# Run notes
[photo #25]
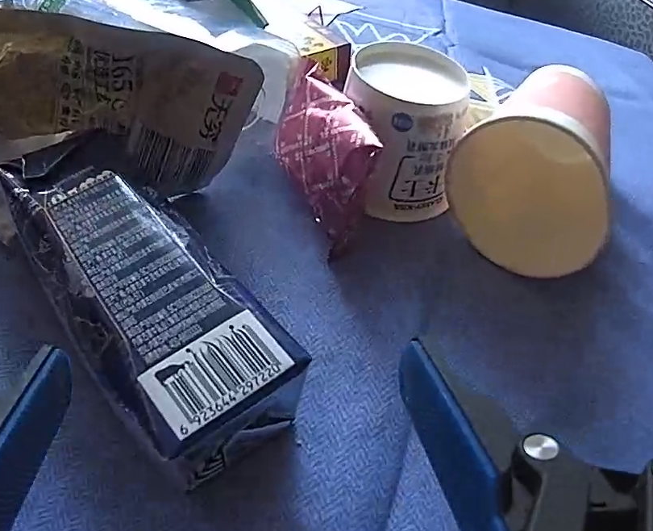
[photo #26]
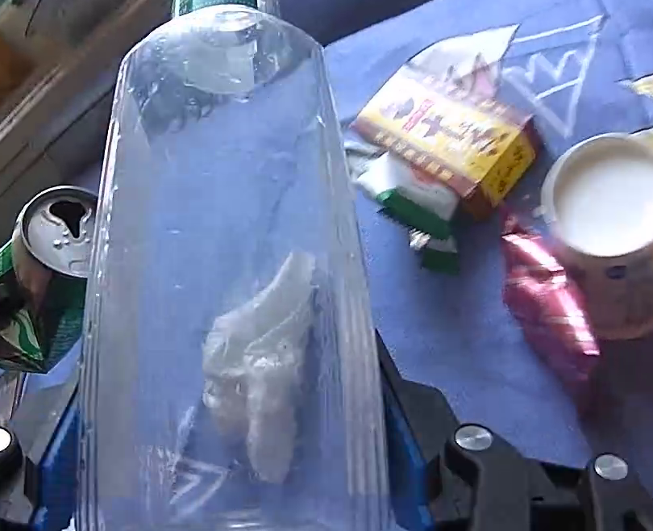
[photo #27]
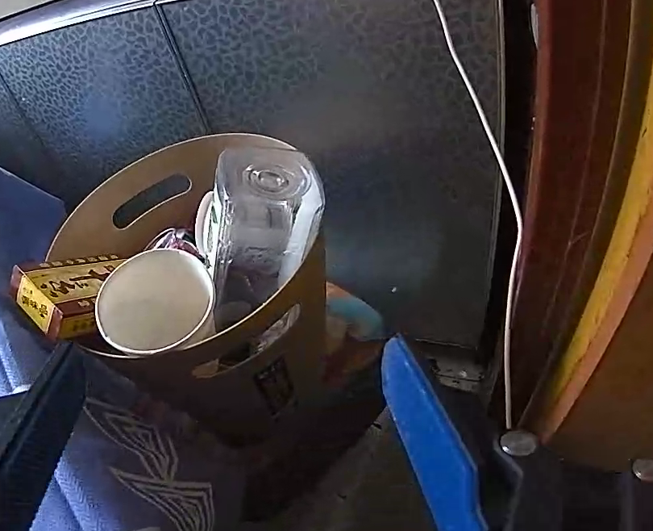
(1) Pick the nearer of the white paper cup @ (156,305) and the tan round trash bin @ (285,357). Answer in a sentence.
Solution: The white paper cup is the nearer one.
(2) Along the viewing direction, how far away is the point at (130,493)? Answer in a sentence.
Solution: I'd say 209 mm.
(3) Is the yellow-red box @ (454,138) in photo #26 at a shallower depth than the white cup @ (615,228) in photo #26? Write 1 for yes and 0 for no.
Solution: 0
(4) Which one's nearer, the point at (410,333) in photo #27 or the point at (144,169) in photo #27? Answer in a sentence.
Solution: The point at (144,169) in photo #27 is in front.
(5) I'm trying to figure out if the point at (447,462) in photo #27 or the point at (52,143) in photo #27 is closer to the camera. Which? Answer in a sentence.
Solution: Pretty sure it's the point at (447,462) in photo #27.
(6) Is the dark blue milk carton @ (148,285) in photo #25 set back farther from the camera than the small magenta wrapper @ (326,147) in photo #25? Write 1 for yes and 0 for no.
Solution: 0
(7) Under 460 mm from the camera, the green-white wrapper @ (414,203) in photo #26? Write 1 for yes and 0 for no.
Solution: 1
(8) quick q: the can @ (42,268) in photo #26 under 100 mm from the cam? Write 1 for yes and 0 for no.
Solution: 0
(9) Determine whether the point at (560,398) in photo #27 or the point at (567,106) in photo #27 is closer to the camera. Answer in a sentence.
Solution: The nearer one is the point at (567,106) in photo #27.
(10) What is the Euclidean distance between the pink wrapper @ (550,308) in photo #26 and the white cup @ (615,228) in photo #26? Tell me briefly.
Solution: Roughly 35 mm in a straight line.
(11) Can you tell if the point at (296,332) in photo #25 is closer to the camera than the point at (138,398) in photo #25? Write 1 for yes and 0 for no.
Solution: 0
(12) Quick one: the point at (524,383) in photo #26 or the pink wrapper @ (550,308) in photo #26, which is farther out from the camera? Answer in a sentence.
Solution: The point at (524,383) in photo #26 is further.
